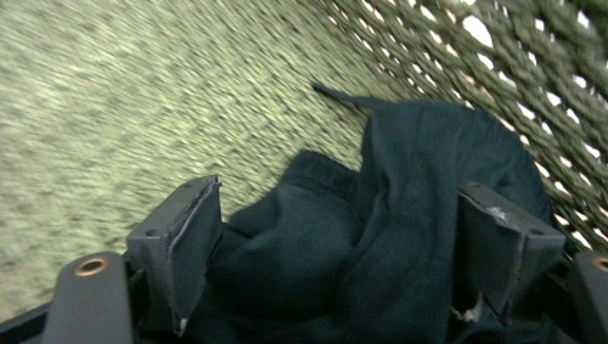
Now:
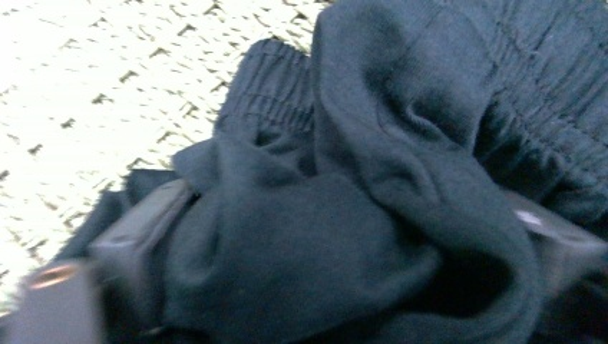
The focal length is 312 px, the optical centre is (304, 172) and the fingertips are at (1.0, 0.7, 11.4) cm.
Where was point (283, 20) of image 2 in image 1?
[312, 134]
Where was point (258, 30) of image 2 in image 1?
[296, 139]
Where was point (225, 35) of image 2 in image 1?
[275, 142]
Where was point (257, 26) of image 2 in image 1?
[296, 137]
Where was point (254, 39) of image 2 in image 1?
[294, 146]
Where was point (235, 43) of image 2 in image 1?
[281, 148]
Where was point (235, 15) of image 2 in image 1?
[282, 129]
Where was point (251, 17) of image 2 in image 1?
[292, 131]
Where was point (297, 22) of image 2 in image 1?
[324, 133]
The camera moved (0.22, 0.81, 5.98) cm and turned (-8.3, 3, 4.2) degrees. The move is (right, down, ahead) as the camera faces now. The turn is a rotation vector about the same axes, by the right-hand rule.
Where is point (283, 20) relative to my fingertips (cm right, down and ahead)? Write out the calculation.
Match in image 1: (312, 134)
Lens distortion: small
Corrected for the turn = (312, 134) rotated by (8.3, -3, -4.2) degrees = (291, 87)
Shift in y = 87 - 20 = 67 px
Pixels from centre = 87 - 172 = -85 px
Depth = (focal length * move down - pixels from centre * move ahead) / shift = (312 * 0.81 - (-85) * 5.98) / 67 = (252.72 - (-508.3)) / 67 = 761.02 / 67 = 11.4 cm
Right of the camera = (x - centre x) * depth / focal length = (283 - 304) * 11.4 / 312 = -0.8 cm
Down from the camera = (y - centre y) * depth / focal length = (20 - 172) * 11.4 / 312 = -5.6 cm
From the fingertips = (right, down, depth) - fingertips = (-0.8, -5.6, 11.4) - (1.0, 0.7, 11.4) = (-1.8, -6.3, 0.0) cm
Between the fingers? no
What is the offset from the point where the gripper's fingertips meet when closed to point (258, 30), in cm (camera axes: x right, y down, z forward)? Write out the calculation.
Match in image 1: (296, 139)
Lens distortion: small
Corrected for the turn = (296, 139) rotated by (8.3, -3, -4.2) degrees = (275, 93)
Shift in y = 93 - 30 = 63 px
Pixels from centre = 93 - 172 = -79 px
Depth = (focal length * move down - pixels from centre * move ahead) / shift = (312 * 0.81 - (-79) * 5.98) / 63 = (252.72 - (-472.42)) / 63 = 725.14 / 63 = 11.5 cm
Right of the camera = (x - centre x) * depth / focal length = (258 - 304) * 11.5 / 312 = -1.7 cm
Down from the camera = (y - centre y) * depth / focal length = (30 - 172) * 11.5 / 312 = -5.2 cm
From the fingertips = (right, down, depth) - fingertips = (-1.7, -5.2, 11.5) - (1.0, 0.7, 11.4) = (-2.7, -5.9, 0.1) cm
Between the fingers? no
